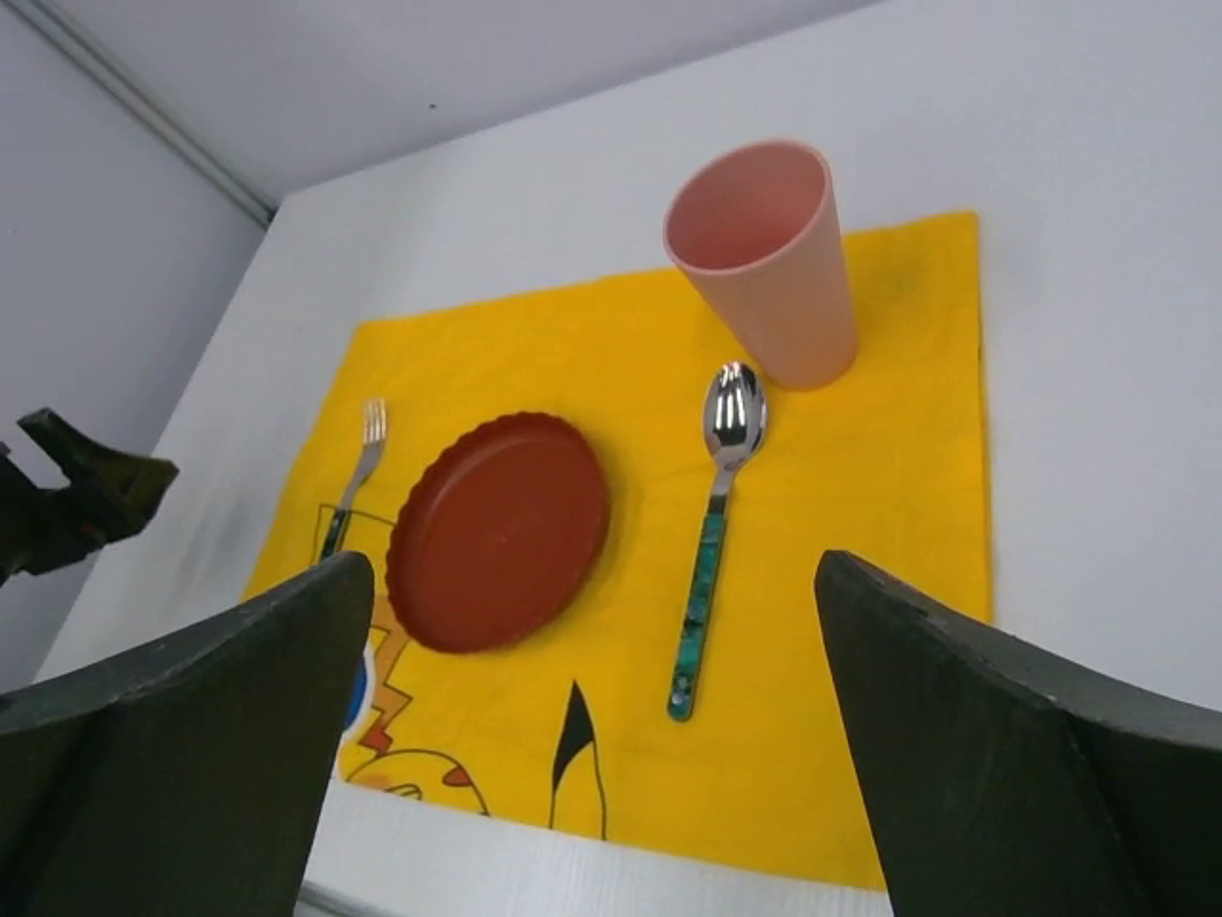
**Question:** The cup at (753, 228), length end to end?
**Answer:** ~5.2 in

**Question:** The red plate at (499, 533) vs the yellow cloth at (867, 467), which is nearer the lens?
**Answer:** the yellow cloth

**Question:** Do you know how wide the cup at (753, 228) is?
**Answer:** ~3.1 in

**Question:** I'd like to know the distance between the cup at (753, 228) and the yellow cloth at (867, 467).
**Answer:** ~5.8 in

